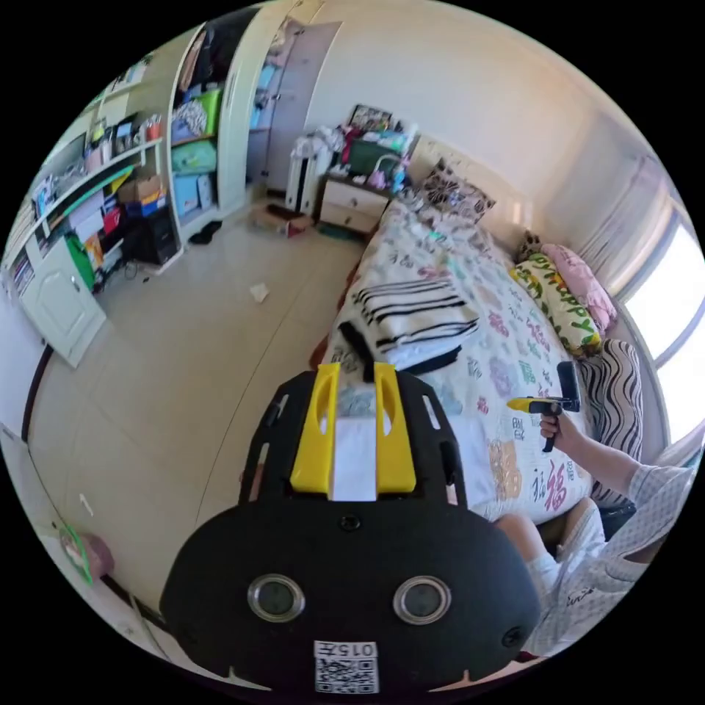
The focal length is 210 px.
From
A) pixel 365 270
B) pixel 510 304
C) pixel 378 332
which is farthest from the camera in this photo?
pixel 510 304

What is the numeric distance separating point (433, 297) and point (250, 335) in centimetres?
88.4

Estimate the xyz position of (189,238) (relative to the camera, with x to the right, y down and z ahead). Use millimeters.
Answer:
(-1340, -977, 1142)

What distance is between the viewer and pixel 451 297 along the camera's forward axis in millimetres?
475

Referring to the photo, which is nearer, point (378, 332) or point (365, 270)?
point (378, 332)

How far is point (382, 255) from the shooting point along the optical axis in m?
0.764

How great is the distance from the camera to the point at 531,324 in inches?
37.29

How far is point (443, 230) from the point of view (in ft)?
3.874

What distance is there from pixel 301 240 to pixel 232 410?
137.2 cm

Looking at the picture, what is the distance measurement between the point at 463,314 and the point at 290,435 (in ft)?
1.597

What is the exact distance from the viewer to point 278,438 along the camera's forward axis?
75 millimetres

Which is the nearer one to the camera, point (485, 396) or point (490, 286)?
point (485, 396)

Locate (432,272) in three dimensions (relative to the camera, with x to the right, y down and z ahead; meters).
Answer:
(0.326, -0.374, 0.801)

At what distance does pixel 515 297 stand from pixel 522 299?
116 millimetres

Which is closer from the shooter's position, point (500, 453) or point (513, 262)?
point (500, 453)

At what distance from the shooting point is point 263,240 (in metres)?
1.366

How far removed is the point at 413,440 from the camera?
7.5 cm

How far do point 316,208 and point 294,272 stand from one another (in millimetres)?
805

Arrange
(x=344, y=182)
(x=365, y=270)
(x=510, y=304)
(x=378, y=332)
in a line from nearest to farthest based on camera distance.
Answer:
(x=378, y=332) < (x=365, y=270) < (x=510, y=304) < (x=344, y=182)

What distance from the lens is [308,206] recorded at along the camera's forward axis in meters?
1.466

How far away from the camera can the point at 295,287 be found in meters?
1.193

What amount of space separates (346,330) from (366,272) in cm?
33.5

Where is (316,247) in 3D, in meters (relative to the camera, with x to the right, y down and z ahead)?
(-0.318, -0.877, 1.453)
